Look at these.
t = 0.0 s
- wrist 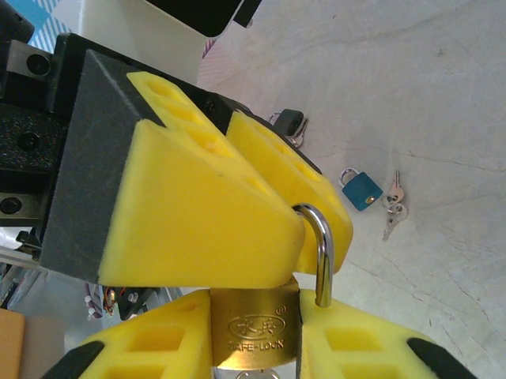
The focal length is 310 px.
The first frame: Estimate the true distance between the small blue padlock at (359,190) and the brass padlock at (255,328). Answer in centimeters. 19.6
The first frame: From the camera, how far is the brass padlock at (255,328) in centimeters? 8.2
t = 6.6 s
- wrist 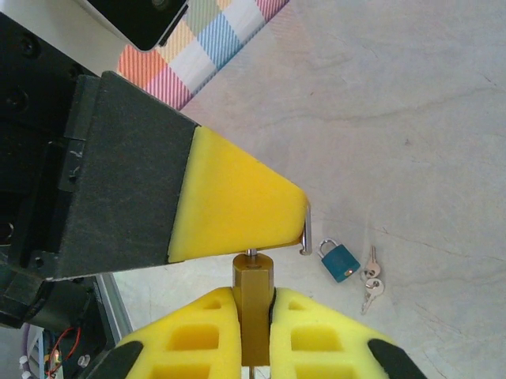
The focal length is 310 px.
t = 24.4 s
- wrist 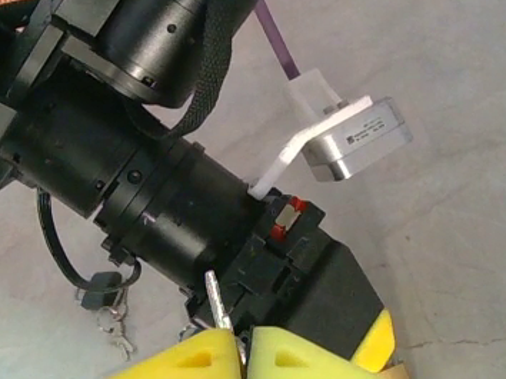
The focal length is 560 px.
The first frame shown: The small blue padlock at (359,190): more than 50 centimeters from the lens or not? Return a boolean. false
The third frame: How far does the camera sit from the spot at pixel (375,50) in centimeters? 45.9
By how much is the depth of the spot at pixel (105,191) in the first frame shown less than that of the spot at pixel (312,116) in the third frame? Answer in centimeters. 20.2
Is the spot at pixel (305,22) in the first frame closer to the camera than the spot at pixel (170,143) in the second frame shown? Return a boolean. false
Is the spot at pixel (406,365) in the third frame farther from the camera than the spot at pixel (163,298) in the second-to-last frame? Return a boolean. false
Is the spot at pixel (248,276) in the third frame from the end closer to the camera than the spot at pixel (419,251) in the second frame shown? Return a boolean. true
